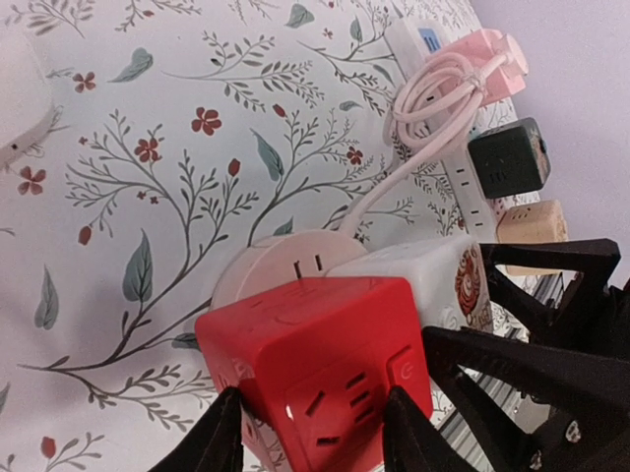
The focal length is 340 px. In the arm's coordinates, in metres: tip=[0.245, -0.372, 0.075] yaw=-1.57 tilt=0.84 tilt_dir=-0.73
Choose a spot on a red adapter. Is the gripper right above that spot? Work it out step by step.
Red adapter: pixel (313, 349)
Spot straight below the gripper: (312, 404)
Offset right in the image: about -0.007 m
Offset up in the image: about 0.021 m
Image right, in the arm's axes = (cos(yaw), sin(yaw)) = (cos(-1.57), sin(-1.57)) = (0.001, -1.000)
Image up, in the arm's axes = (-sin(yaw), cos(yaw)) = (1.000, 0.001)
Move = offset right * image right + offset up * image up = -0.007 * (0.001, -1.000) + 0.021 * (1.000, 0.001) = (0.021, 0.007) m
Target = tip + move = (0.245, -0.372) + (0.021, 0.007) = (0.266, -0.365) m
Length of the move = sqrt(0.021^2 + 0.007^2) = 0.022 m
Lined up (within 0.02 m)? 0.022 >= 0.02, so no
